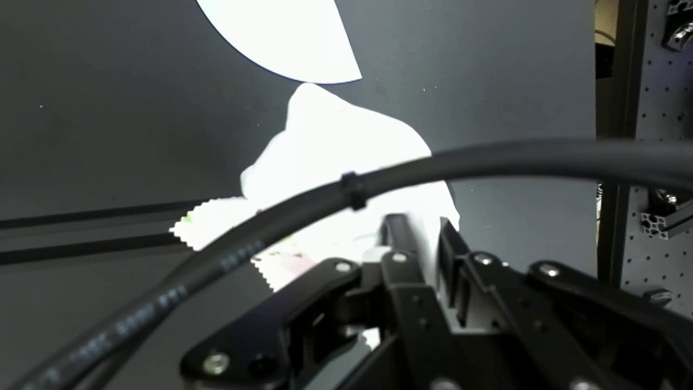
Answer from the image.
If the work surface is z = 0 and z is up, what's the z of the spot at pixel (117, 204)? It's 0 millimetres up.
